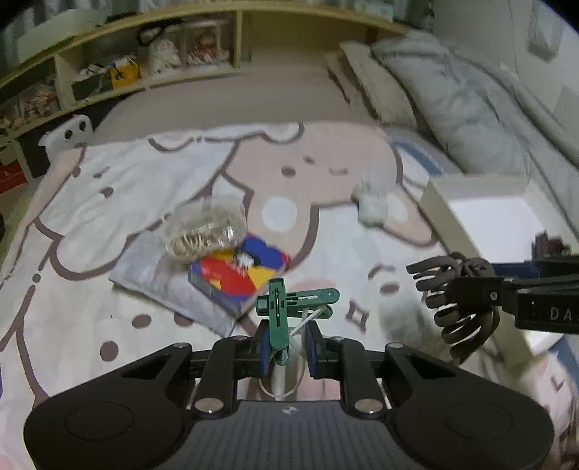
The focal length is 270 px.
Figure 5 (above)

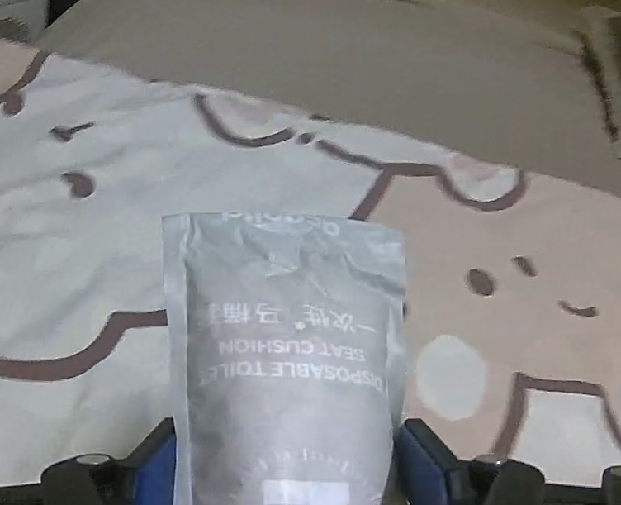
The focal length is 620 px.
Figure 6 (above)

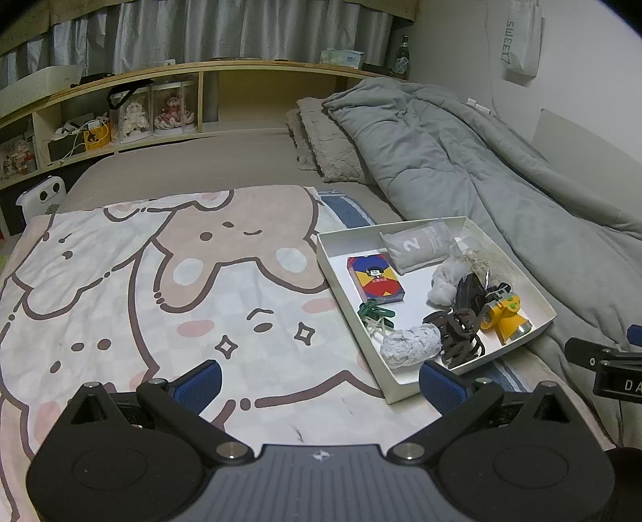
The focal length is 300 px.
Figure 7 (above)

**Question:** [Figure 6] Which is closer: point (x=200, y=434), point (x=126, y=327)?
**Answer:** Point (x=200, y=434)

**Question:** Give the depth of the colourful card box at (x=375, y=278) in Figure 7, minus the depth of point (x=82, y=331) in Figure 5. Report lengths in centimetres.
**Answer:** 23.3 cm

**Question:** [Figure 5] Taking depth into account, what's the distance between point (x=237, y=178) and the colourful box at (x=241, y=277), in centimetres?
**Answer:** 19.4 cm

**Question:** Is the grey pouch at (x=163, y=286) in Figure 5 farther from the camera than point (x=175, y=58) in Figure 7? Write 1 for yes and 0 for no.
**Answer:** 0

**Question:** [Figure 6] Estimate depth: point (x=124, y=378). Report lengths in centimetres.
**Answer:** 28.7 cm

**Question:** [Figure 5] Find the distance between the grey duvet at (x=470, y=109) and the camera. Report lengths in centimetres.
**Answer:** 49.6 cm

